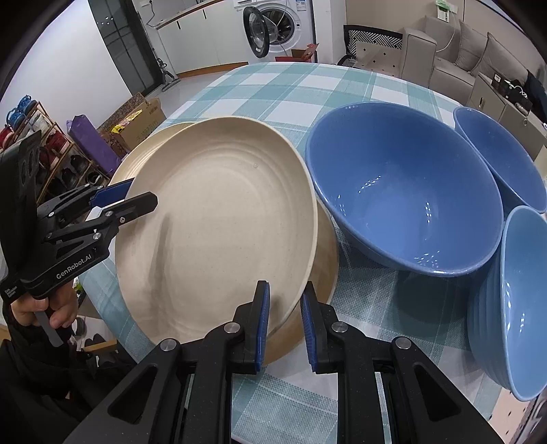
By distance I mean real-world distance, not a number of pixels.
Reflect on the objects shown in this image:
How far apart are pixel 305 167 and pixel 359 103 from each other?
0.104 m

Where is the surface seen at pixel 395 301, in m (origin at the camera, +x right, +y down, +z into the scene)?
(0.099, 0.057, 0.161)

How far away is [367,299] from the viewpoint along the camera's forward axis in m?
0.166

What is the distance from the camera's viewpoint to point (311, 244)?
0.115 metres

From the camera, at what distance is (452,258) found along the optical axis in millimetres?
115

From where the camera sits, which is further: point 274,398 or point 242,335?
point 274,398

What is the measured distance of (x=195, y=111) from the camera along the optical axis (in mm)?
358

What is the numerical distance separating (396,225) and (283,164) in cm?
11.7

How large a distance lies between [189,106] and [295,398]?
54.8 cm

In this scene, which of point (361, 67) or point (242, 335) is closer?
point (242, 335)

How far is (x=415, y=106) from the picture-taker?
29.0 cm

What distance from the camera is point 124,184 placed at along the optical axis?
0.162 metres

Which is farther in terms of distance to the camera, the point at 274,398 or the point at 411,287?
the point at 411,287

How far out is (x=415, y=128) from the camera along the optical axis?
0.160m

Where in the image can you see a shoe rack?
(51, 154)

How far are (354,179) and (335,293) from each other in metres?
0.104

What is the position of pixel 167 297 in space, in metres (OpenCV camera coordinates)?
(-0.103, 0.055, 0.160)

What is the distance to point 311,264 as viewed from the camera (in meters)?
0.110
